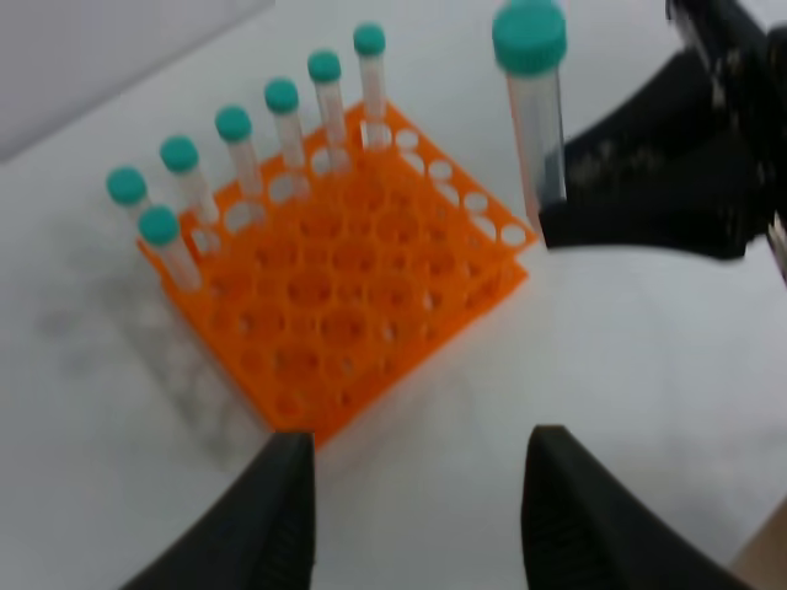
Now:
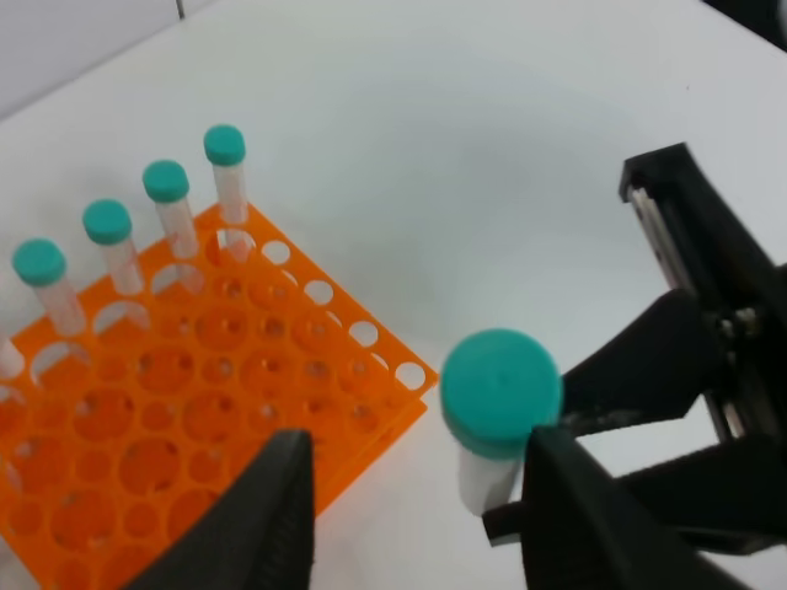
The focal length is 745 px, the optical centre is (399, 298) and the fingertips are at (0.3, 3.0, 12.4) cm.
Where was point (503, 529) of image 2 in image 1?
[557, 233]
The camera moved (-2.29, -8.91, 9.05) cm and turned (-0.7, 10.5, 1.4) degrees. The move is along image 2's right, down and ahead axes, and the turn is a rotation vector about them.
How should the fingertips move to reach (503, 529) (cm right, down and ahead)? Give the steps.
Match in image 1: (557, 233)
Lens distortion: small
Corrected for the turn = (557, 233) rotated by (0.7, -10.5, -1.4) degrees = (417, 223)
Disparity in y = 223 - 529 = -306 px
Pixels from centre = 223 - 298 = -75 px
Depth = (focal length × move down - pixels from centre × move ahead) / disparity = (745 × (-8.91) - (-75) × 9.05) / (-306) = (-6637.95 - (-678.75)) / (-306) = -5959.2 / (-306) = 19.5 cm
Right of the camera = (x - centre x) × depth / focal length = (503 - 399) × 19.5 / 745 = 2.7 cm
Down from the camera = (y - centre y) × depth / focal length = (529 - 298) × 19.5 / 745 = 6.0 cm
From the fingertips = (right, down, depth) - fingertips = (2.7, 6.0, 19.5) - (0.3, 3.0, 12.4) = (2.4, 3.0, 7.1) cm
Is that point where the fingertips would close? no
